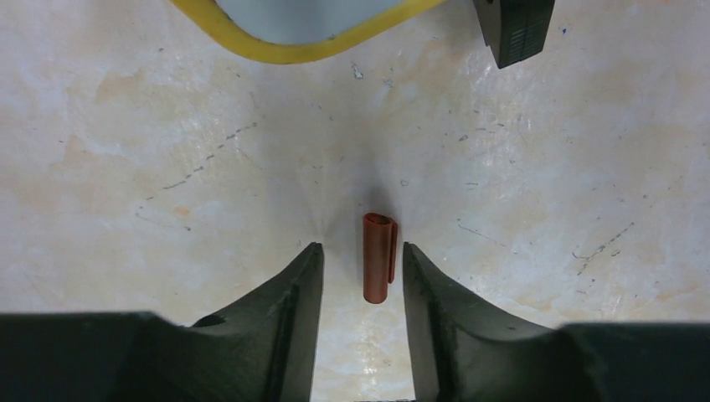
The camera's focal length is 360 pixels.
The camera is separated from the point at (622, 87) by 13 cm.
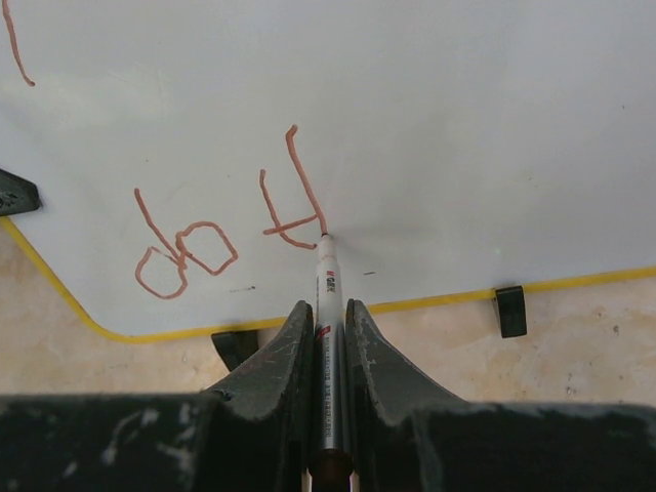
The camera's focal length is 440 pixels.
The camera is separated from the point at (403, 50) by 16 cm.
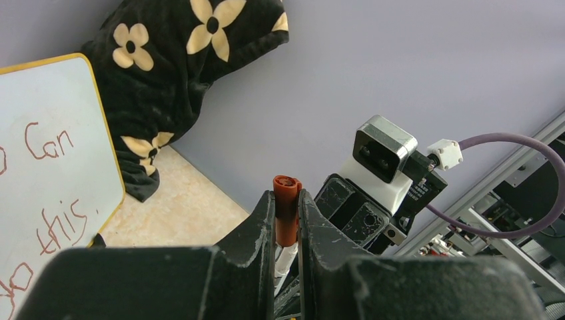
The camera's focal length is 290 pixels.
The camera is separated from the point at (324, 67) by 75 cm.
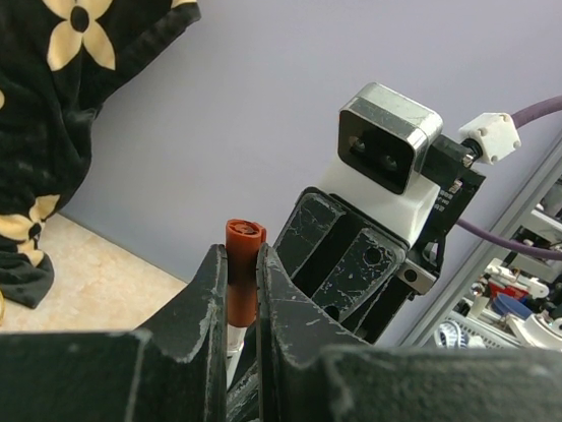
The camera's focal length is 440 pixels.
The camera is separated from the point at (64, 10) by 57 cm.
